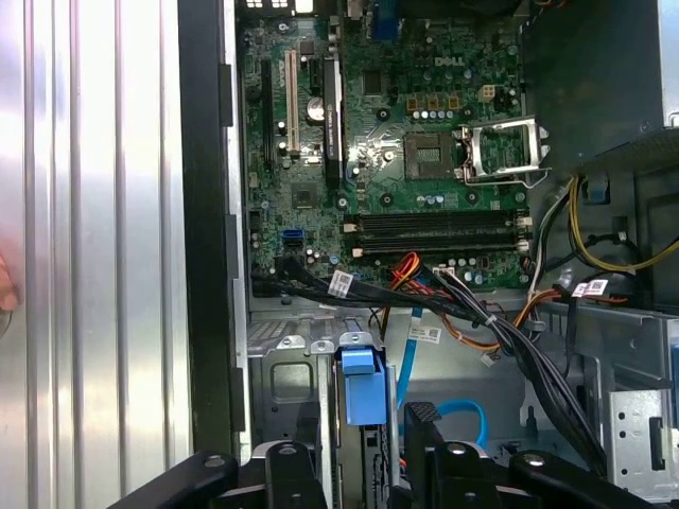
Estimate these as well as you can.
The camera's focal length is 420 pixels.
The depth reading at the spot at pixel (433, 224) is 0.36 m.
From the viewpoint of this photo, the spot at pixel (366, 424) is 0.22 m away.
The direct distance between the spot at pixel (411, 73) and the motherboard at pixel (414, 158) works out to 0.08 m.
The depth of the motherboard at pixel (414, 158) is 0.37 m.
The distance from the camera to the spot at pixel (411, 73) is 0.37 m.
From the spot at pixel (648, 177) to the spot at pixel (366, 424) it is 0.34 m.
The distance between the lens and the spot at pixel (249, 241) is 0.36 m.
